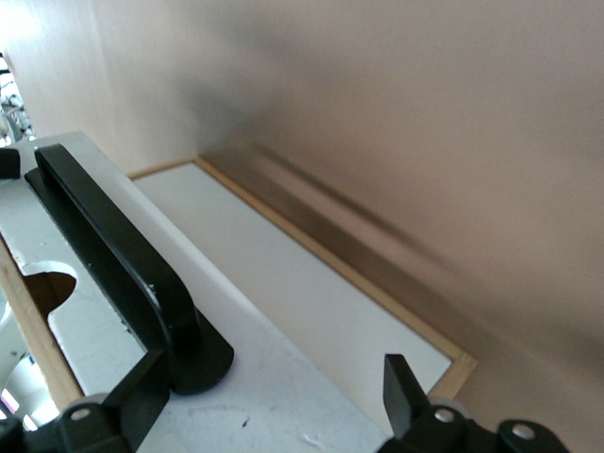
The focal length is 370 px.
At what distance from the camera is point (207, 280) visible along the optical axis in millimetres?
201

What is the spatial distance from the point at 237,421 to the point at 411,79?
189 mm

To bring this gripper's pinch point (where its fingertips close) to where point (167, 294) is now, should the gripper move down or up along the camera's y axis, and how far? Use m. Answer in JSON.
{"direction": "up", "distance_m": 0.030}

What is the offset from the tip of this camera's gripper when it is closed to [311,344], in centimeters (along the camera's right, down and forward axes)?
(1.6, 1.7, 7.6)

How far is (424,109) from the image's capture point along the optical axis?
0.651ft

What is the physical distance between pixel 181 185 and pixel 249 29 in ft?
0.525

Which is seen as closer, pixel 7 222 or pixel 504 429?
pixel 504 429

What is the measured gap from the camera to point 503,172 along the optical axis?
18.2 cm

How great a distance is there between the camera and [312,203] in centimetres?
29.7

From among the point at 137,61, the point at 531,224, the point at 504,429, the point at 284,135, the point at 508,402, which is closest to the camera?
the point at 504,429

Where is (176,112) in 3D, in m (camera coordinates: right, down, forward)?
(-0.144, -0.129, 0.407)

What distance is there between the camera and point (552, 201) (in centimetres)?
17.1

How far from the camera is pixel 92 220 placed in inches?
7.56

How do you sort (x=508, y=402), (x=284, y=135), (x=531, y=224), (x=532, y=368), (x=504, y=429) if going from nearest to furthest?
(x=504, y=429) < (x=531, y=224) < (x=532, y=368) < (x=508, y=402) < (x=284, y=135)

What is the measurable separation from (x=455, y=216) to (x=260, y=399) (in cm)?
14.3

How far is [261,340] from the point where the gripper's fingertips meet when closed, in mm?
19

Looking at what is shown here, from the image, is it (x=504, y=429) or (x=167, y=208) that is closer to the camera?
(x=504, y=429)

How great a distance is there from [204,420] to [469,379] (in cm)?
18.7

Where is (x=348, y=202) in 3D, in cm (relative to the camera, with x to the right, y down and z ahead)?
(3.2, -1.9, 26.7)

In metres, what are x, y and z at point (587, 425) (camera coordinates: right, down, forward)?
(0.158, 0.110, 0.202)

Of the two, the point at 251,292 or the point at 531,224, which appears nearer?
the point at 531,224

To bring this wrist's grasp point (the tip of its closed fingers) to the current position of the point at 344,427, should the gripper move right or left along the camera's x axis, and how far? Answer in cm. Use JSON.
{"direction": "right", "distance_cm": 2.8}

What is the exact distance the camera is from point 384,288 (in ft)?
0.902

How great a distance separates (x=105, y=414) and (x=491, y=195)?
0.629 feet

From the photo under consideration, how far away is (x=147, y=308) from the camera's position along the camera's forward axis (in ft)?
0.588

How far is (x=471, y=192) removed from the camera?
198 millimetres

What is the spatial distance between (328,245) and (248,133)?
0.122 meters
